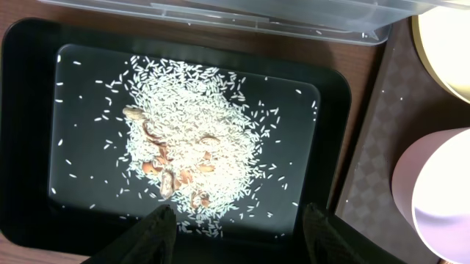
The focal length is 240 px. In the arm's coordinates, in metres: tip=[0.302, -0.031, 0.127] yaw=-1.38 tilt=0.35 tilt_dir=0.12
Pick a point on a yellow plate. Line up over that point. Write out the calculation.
Yellow plate: at (441, 26)
Where the gripper would land: (232, 153)
Error right in the picture ≈ 0.185 m
Error up in the picture ≈ 0.117 m
Picture right, in the arm's axes = (cos(yaw), sin(yaw)) = (cos(-1.38), sin(-1.38)) = (0.190, -0.982)
Picture up, in the arm's axes = (-sin(yaw), cos(yaw)) = (0.982, 0.190)
Move = error right × picture right + error up × picture up = 0.185 × (0.190, -0.982) + 0.117 × (0.982, 0.190) = (0.150, -0.159) m
Target = tip + move = (0.302, -0.031) + (0.150, -0.159) = (0.452, -0.190) m
Length of the move = √(0.150² + (-0.159)²) = 0.219 m
Lined up before moving (within 0.02 m)? 0.219 ≥ 0.02, so no
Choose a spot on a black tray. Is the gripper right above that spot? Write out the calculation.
Black tray: at (74, 233)
Where the gripper would land: (232, 153)
Error right in the picture ≈ -0.148 m
Error up in the picture ≈ -0.075 m
Picture right, in the arm's axes = (cos(yaw), sin(yaw)) = (cos(-1.38), sin(-1.38)) = (0.190, -0.982)
Picture up, in the arm's axes = (-sin(yaw), cos(yaw)) = (0.982, 0.190)
Move = error right × picture right + error up × picture up = -0.148 × (0.190, -0.982) + (-0.075) × (0.982, 0.190) = (-0.102, 0.131) m
Target = tip + move = (0.302, -0.031) + (-0.102, 0.131) = (0.200, 0.100) m
Length of the move = √((-0.102)² + 0.131²) = 0.166 m
Lined up (within 0.02 m)? 0.166 ≥ 0.02, so no
